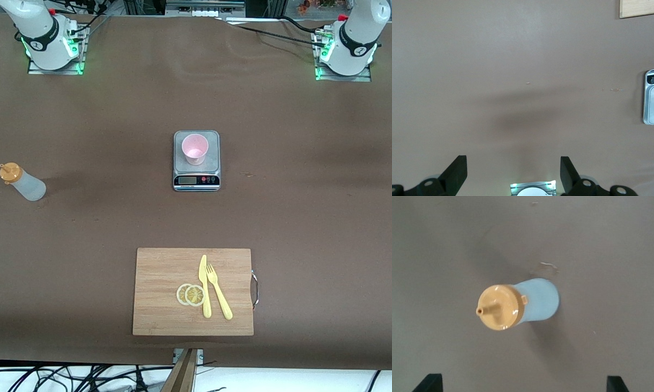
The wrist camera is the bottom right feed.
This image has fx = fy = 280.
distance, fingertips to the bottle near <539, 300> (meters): 0.23
